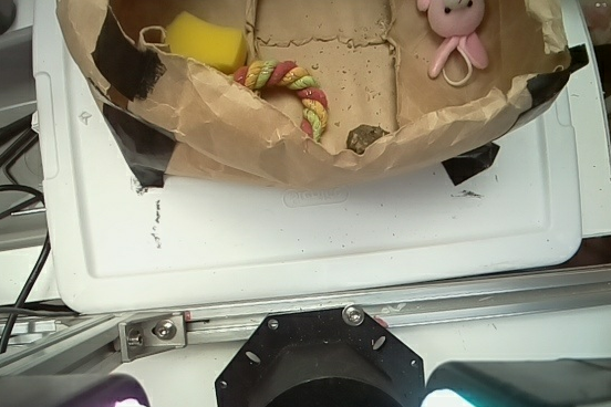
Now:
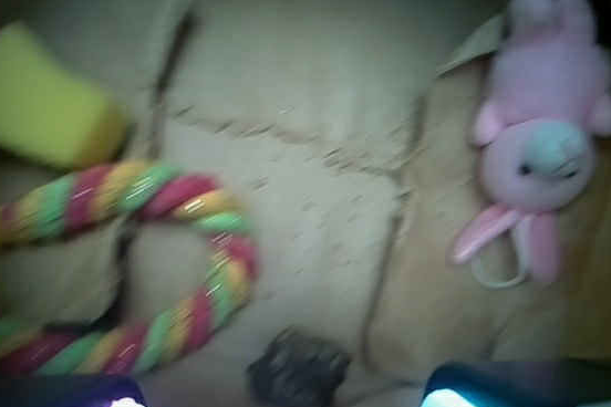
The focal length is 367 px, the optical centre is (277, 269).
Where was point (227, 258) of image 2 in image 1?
[312, 101]
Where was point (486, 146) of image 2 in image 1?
[427, 10]
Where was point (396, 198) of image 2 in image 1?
[390, 53]
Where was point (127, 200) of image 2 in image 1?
[259, 79]
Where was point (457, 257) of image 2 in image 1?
[432, 70]
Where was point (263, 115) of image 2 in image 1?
[309, 32]
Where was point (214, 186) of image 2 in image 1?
[296, 65]
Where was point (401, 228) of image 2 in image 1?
[395, 63]
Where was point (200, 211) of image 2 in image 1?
[293, 78]
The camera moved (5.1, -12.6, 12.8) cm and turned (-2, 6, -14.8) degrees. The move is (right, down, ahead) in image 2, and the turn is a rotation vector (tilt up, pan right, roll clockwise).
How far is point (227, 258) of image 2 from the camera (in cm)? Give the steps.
Same point in image 1: (312, 101)
Lens distortion: small
With the camera's turn undone = (312, 101) rotated by (2, -6, 14.8) degrees = (318, 97)
Parallax in y = 97 - 258 = -161 px
Pixels from centre = 97 - 269 = -172 px
Depth = (focal length · move down - pixels from centre · move ahead) / parallax = (367 · (-12.6) - (-172) · 12.8) / (-161) = (-4624.2 - (-2201.6)) / (-161) = -2422.6 / (-161) = 15.0 cm
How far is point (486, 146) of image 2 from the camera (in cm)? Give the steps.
Same point in image 1: (427, 10)
Lens distortion: too large to triangulate
Depth ≈ 14.6 cm
